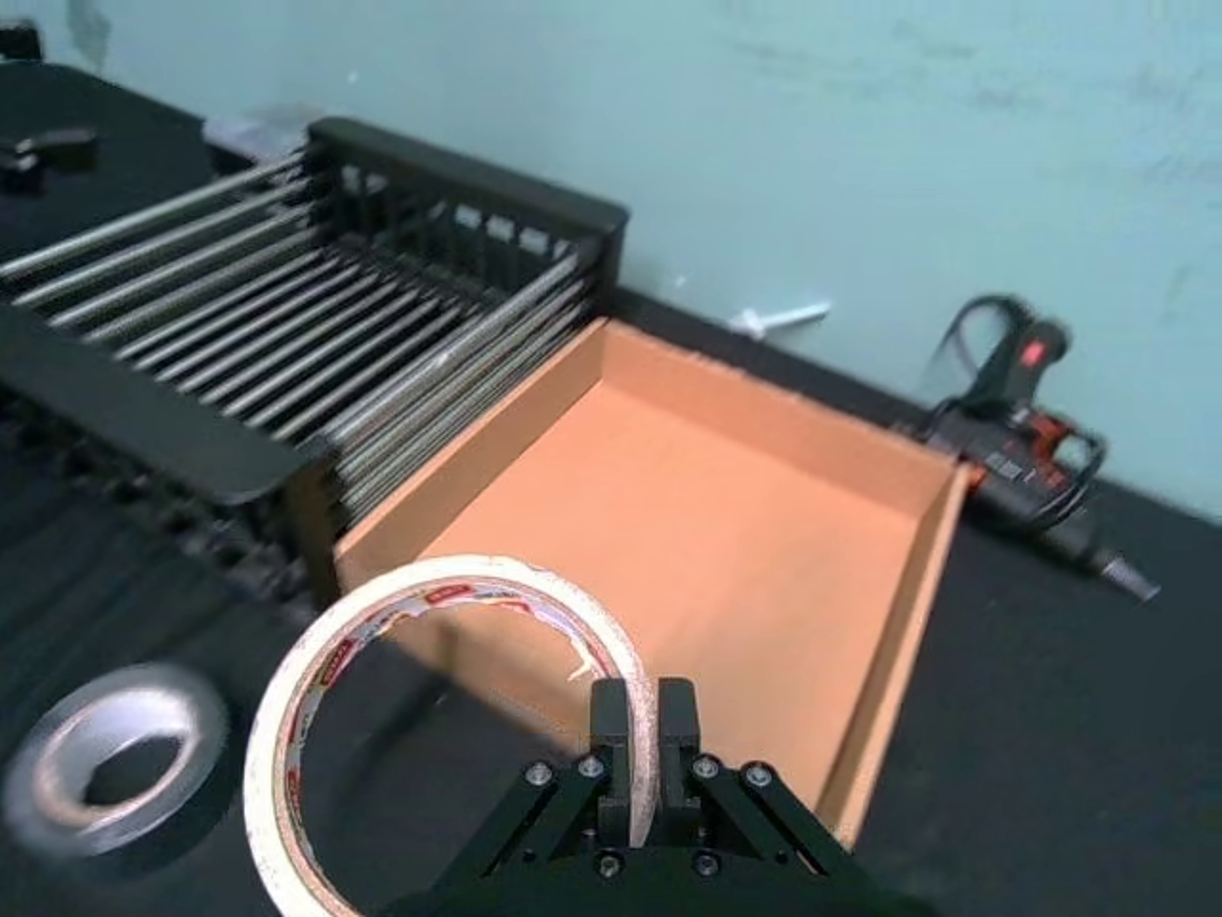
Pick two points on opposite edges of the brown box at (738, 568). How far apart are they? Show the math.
Physical size ~ 20.1 cm
Opposite edges: (468, 430), (913, 658)
Apparent size = sqrt((913 - 468)**2 + (658 - 430)**2) = 500 px
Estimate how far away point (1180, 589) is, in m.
0.36
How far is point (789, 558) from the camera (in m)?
0.35
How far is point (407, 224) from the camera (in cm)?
47.2
